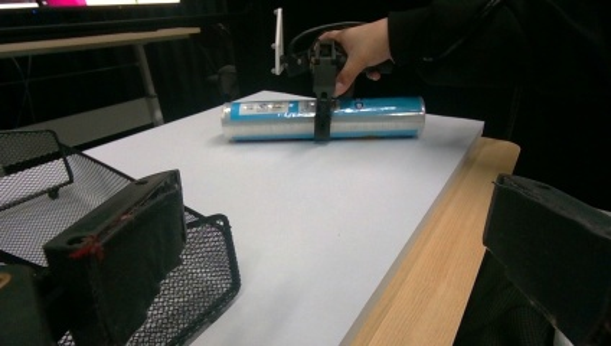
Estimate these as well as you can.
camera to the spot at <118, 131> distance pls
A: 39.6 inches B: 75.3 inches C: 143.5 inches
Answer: B
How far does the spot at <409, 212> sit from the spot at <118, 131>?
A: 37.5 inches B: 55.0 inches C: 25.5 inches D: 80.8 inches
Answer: D
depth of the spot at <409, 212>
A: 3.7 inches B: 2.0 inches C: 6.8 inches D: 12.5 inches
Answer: D
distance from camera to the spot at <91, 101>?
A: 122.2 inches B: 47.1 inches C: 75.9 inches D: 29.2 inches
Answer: C
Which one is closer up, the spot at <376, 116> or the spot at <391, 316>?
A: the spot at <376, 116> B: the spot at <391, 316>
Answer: B
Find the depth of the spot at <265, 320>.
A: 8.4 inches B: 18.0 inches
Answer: A
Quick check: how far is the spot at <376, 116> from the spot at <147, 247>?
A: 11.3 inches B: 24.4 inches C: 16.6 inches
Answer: C
